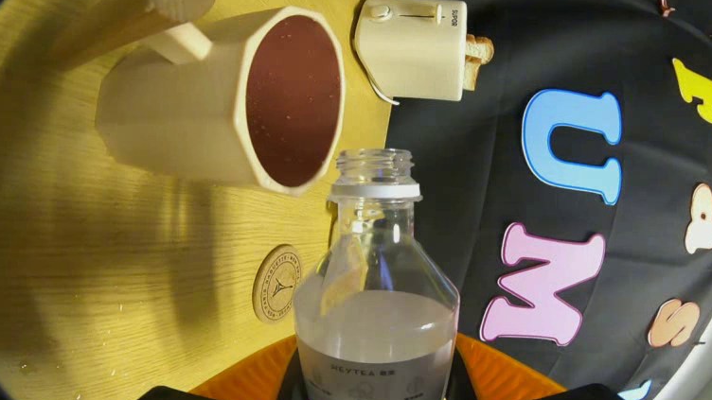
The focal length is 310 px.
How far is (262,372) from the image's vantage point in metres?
0.099

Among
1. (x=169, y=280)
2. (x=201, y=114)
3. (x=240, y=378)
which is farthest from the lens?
(x=169, y=280)

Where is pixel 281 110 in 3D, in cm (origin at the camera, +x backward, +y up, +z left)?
(-13.3, 4.7, 3.4)

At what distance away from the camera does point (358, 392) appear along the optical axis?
0.084 m

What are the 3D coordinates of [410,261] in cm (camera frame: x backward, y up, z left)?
(-10.1, -2.4, -1.8)

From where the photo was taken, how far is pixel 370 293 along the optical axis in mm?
94

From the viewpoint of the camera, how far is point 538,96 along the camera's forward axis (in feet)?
2.081

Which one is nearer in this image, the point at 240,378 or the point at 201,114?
the point at 201,114

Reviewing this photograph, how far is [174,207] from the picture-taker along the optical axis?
0.571ft

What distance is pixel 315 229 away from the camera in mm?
351

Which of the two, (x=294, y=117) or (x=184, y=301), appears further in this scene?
(x=184, y=301)

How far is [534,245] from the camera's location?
641 millimetres

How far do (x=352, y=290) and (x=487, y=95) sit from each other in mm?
733

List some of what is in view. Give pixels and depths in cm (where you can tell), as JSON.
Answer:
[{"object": "small round wooden coaster", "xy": [277, 285], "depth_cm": 27.6}, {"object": "cream toaster", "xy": [414, 47], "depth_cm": 35.9}, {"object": "black booth wall", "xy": [602, 42], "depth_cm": 56.4}, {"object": "wooden table", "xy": [81, 261]}, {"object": "clear uncapped bottle", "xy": [375, 308]}, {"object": "cream cup", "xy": [194, 109], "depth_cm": 7.0}]

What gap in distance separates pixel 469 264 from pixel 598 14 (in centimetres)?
98.0

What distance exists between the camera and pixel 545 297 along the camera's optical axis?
2.066 feet

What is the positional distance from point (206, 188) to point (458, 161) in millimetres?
605

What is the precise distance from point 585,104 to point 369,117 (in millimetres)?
568
